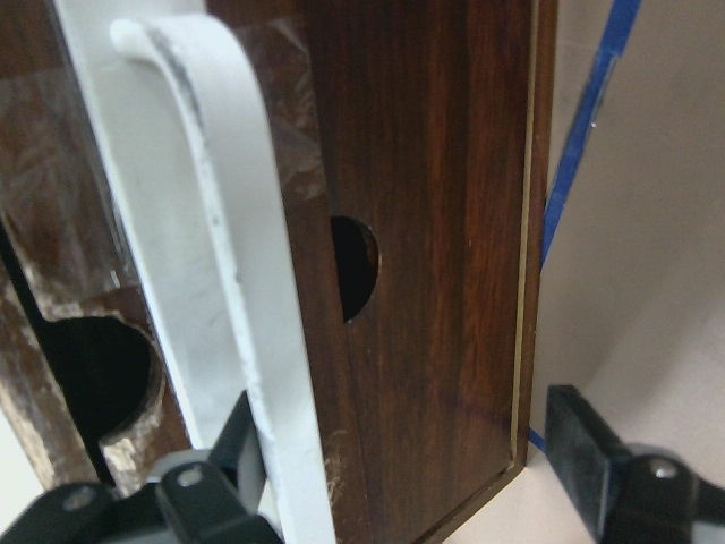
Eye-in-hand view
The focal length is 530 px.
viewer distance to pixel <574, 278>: 0.233 m.
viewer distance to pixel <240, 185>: 0.105 m.
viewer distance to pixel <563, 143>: 0.213 m.
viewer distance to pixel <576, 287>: 0.234 m.
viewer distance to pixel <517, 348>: 0.253 m.
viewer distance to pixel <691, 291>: 0.196 m.
